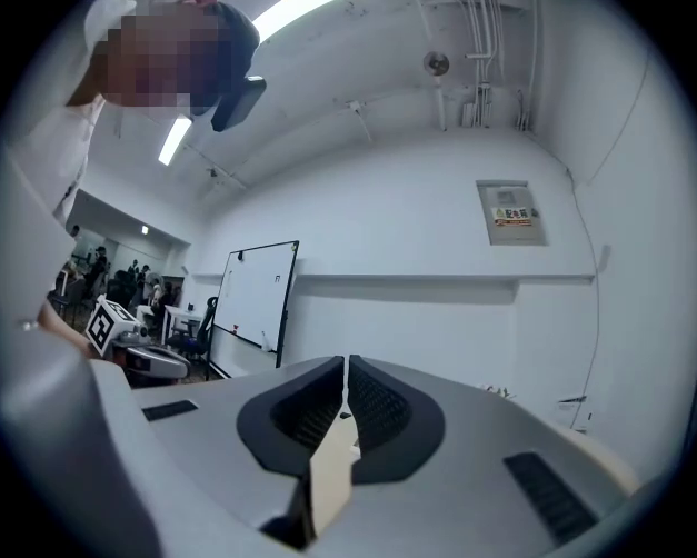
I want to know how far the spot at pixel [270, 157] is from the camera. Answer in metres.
2.00m
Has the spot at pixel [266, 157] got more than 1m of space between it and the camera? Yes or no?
Yes
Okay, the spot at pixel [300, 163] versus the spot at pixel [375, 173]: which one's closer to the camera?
The spot at pixel [375, 173]
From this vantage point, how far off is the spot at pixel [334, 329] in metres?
1.34m
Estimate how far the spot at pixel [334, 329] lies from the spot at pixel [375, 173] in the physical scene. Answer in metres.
1.45m
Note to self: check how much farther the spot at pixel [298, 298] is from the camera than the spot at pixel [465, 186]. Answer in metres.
0.56m
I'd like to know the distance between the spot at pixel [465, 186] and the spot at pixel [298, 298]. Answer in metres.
1.73m
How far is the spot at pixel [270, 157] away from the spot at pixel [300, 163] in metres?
0.48m
